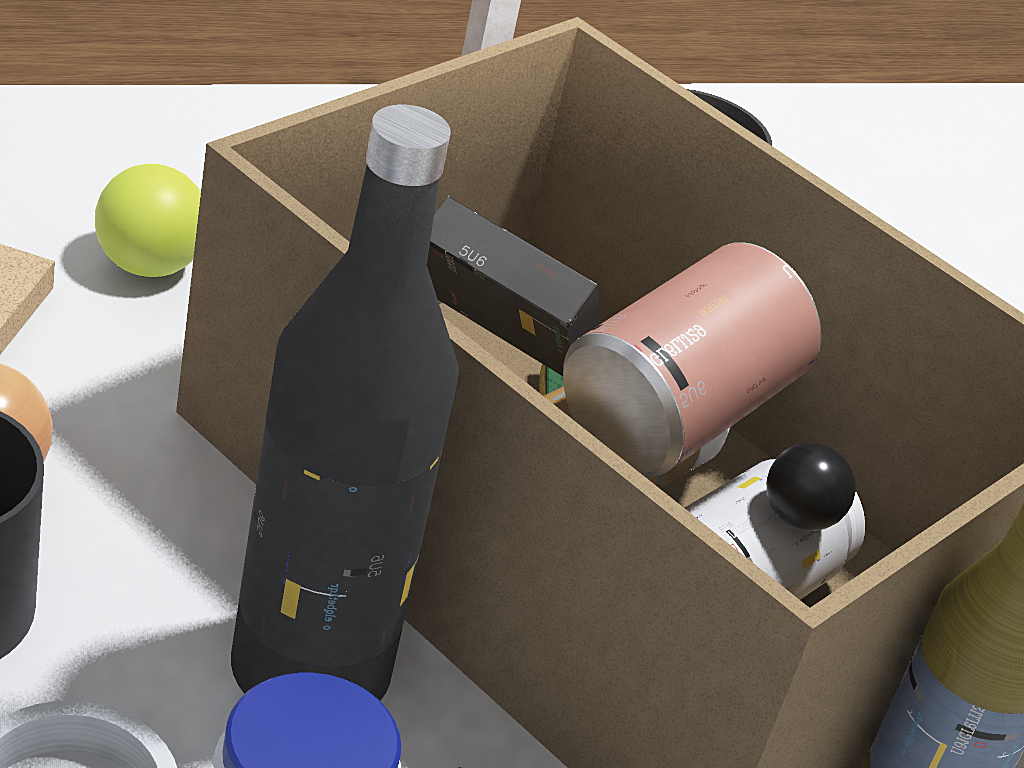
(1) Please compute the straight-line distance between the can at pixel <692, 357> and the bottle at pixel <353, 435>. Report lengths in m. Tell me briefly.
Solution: Around 0.181 metres, point to point.
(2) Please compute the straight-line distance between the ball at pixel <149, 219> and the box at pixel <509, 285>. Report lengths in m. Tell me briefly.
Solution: Around 0.246 metres, point to point.
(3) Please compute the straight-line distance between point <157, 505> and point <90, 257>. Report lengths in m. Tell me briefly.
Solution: Around 0.205 metres, point to point.
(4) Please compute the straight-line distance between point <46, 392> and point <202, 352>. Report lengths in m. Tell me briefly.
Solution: Around 0.094 metres, point to point.
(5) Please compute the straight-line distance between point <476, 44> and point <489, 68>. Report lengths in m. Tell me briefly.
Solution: Around 1.155 metres, point to point.
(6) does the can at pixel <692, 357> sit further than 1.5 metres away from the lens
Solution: No
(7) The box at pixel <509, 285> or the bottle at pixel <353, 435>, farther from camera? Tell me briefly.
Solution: The box is more distant.
